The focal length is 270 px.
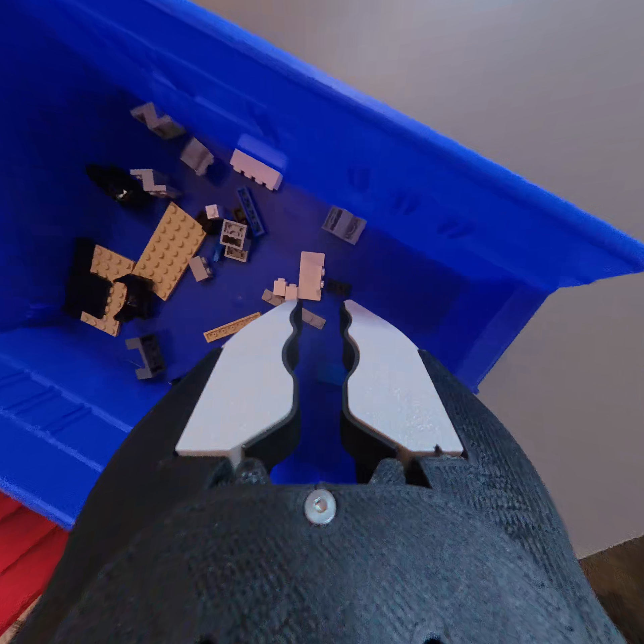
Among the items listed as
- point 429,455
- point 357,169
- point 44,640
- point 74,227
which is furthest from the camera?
point 74,227

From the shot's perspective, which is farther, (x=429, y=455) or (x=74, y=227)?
(x=74, y=227)

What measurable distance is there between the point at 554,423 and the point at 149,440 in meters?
0.24

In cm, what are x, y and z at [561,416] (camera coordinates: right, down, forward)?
(16.5, 6.5, 18.6)

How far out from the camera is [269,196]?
0.18 meters

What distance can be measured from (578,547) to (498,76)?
32.6 centimetres

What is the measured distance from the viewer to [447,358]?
15.2 cm

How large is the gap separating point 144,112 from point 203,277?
10.3 centimetres

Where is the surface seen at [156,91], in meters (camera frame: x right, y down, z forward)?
(-0.089, -0.125, 0.146)

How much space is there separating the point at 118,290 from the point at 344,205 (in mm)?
182

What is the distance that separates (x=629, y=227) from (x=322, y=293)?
7.27 inches

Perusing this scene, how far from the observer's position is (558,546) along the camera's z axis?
4.9 cm

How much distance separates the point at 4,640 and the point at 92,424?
18.9 centimetres

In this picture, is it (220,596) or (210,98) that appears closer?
(220,596)

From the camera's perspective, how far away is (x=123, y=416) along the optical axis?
0.18 m

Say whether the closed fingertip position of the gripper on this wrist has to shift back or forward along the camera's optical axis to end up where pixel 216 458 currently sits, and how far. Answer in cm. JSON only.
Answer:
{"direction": "back", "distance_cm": 8.3}

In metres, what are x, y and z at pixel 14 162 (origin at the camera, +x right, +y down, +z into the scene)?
(-0.174, -0.090, 0.153)

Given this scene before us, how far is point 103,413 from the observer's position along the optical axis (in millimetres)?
178

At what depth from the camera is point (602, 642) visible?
39mm

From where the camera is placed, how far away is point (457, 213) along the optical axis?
0.10 meters

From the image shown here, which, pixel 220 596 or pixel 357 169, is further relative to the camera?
pixel 357 169

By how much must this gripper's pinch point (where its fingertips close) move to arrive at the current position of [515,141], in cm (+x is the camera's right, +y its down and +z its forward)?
(11.3, -9.6, 1.3)

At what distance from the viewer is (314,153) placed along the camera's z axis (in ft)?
0.39

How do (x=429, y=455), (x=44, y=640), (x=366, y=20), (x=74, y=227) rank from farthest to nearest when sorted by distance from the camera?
(x=74, y=227) → (x=366, y=20) → (x=429, y=455) → (x=44, y=640)

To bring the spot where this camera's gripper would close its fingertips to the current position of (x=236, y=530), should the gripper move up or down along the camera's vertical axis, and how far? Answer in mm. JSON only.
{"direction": "down", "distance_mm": 45}

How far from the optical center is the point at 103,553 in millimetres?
47

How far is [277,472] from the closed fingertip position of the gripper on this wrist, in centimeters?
14.0
